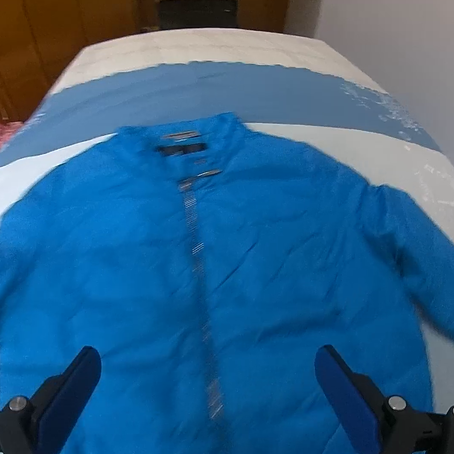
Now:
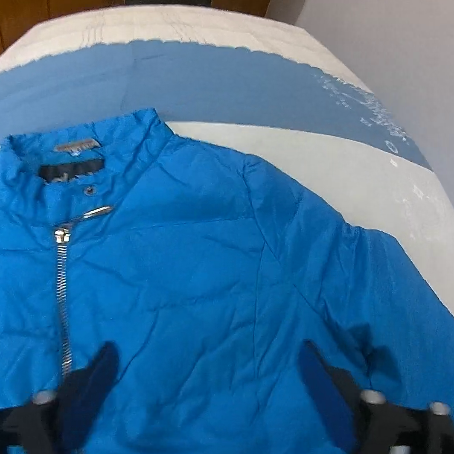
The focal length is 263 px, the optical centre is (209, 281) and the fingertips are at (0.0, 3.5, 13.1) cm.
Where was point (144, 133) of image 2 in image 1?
[229, 128]
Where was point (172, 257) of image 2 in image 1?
[263, 197]
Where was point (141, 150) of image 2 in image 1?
[232, 138]
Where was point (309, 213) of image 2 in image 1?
[345, 176]
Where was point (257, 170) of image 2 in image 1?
[307, 151]
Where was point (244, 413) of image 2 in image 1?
[321, 288]
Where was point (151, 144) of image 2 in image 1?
[237, 135]
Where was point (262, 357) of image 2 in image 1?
[327, 255]
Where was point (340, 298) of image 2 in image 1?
[372, 223]
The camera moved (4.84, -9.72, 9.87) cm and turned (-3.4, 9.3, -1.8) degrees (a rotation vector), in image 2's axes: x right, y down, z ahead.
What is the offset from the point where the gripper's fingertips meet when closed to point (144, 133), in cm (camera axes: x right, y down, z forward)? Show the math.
Same point in image 1: (229, 128)
Lens distortion: too large to triangulate
Estimated depth ~ 23.0 cm
Right of the camera ~ -6.6 cm
Down from the camera ~ -15.0 cm
From the fingertips = (right, down, depth) - fingertips = (-6.6, -15.0, 23.0) - (0.0, 3.5, 13.1) = (-6.6, -18.5, 9.9) cm
Between the fingers? no
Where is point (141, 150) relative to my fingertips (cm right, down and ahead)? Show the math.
Same point in image 1: (232, 138)
Lens distortion: too large to triangulate
Estimated depth ~ 22.4 cm
Right of the camera ~ -6.6 cm
Down from the camera ~ -12.5 cm
From the fingertips = (right, down, depth) - fingertips = (-6.6, -12.5, 22.4) - (0.0, 3.5, 13.1) = (-6.6, -16.0, 9.3) cm
Between the fingers? no
